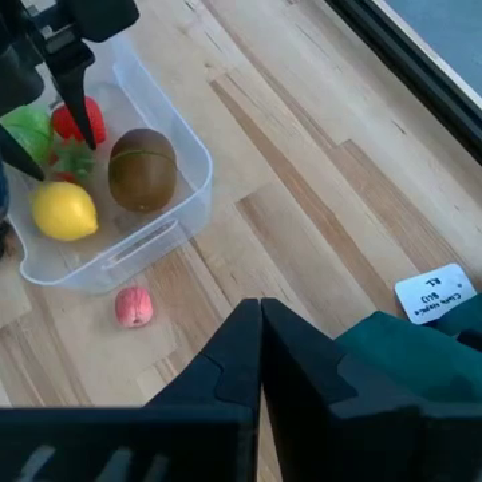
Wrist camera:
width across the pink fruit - 28mm.
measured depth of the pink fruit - 327mm.
